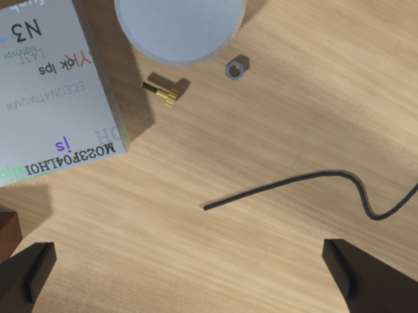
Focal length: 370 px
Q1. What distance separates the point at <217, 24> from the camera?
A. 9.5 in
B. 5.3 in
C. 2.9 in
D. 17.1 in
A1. A.

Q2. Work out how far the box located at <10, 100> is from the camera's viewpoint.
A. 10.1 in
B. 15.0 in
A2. A.

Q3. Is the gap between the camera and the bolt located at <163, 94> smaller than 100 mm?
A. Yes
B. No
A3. B.

